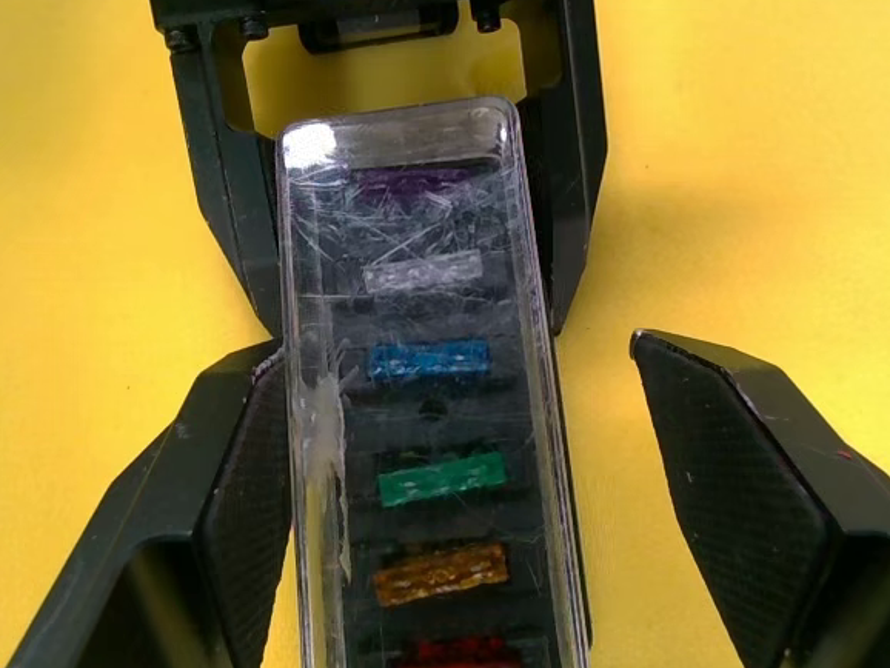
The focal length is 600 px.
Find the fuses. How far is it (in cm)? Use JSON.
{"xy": [444, 477], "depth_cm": 9.1}
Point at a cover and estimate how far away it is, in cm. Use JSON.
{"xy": [419, 380], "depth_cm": 9.2}
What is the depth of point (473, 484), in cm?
9.1
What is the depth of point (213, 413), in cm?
7.6
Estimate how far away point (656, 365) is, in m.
0.097
